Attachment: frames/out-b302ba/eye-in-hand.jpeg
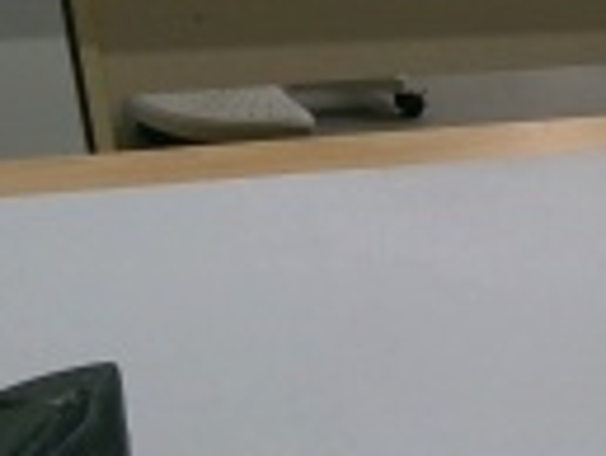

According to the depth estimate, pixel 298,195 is 41.7 cm from the camera.
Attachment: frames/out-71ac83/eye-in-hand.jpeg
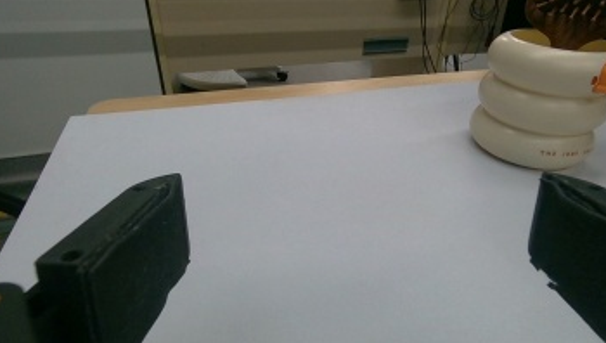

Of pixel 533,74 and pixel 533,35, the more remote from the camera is pixel 533,35.
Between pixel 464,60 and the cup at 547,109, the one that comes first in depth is the cup at 547,109.
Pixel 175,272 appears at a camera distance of 8.7 cm.
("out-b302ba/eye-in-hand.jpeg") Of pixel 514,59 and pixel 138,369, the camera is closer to pixel 138,369.
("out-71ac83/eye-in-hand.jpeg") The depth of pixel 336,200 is 27.4 cm.
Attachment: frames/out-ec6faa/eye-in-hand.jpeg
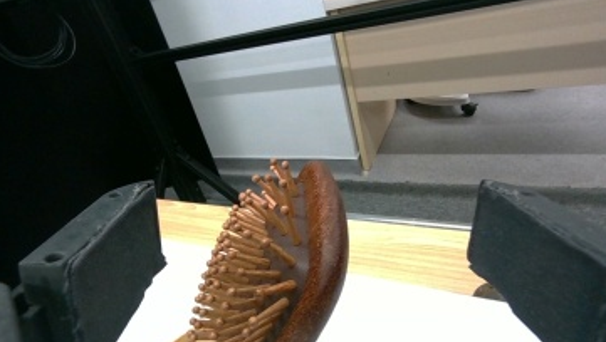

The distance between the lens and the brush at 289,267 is 11.9 cm.
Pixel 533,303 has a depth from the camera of 8.0 cm.
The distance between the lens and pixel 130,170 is 150.3 cm.
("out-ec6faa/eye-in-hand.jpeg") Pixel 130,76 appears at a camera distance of 131.8 cm.
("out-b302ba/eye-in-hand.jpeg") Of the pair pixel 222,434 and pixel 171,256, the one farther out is pixel 171,256.
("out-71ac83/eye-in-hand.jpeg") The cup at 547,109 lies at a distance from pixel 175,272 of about 30.0 cm.
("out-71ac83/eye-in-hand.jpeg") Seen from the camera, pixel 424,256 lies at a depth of 22.8 cm.
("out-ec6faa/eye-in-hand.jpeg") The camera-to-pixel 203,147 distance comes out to 152.6 cm.
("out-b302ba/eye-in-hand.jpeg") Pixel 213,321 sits 33.1 cm from the camera.
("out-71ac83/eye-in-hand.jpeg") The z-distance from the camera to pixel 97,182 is 28.7 cm.
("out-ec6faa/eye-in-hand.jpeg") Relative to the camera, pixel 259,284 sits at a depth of 11.9 cm.
